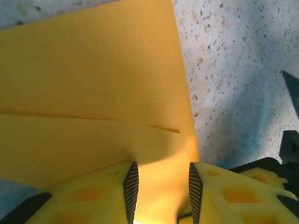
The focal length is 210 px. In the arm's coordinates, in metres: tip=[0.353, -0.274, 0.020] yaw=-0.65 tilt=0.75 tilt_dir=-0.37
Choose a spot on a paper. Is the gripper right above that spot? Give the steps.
Paper: pixel (85, 85)
Spot straight below the gripper: (153, 164)
Error right in the image ≈ -0.028 m
Error up in the image ≈ 0.043 m
Image right, in the arm's axes = (cos(yaw), sin(yaw)) = (cos(-0.65), sin(-0.65)) = (0.796, -0.605)
Image up, in the arm's axes = (-sin(yaw), cos(yaw)) = (0.605, 0.796)
Move = error right * image right + error up * image up = -0.028 * (0.796, -0.605) + 0.043 * (0.605, 0.796) = (0.004, 0.051) m
Target = tip + move = (0.353, -0.274) + (0.004, 0.051) = (0.357, -0.223) m
Distance to move = sqrt(0.004^2 + 0.051^2) = 0.051 m
Lined up (within 0.02 m)? 0.051 >= 0.02, so no
